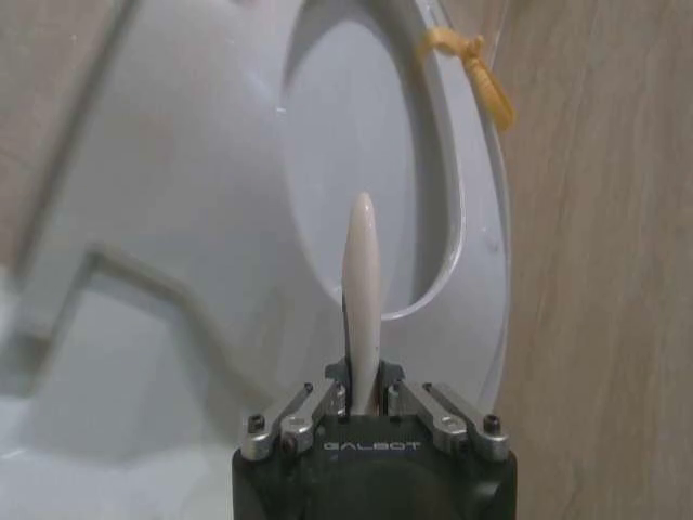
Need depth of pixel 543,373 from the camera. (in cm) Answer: 60.5 cm
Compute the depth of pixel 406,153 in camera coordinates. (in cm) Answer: 42.2 cm
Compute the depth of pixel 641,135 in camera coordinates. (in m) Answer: 0.613 m
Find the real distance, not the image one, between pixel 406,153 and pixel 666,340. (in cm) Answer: 42.8 cm
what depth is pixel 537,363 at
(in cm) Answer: 61.9 cm
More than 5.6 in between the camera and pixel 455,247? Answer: Yes
